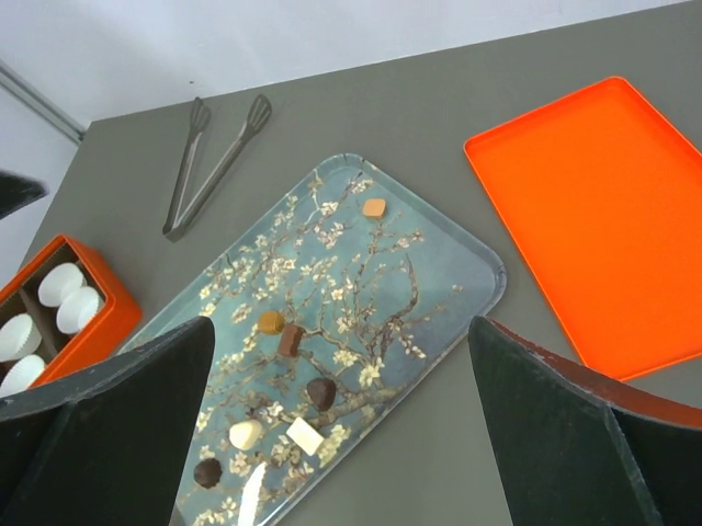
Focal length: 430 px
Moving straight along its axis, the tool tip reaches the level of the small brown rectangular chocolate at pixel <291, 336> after 0.172 m.
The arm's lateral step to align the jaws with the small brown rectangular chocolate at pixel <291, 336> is 0.063 m left.
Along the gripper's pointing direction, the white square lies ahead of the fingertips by 0.070 m.
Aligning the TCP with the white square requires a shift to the left.
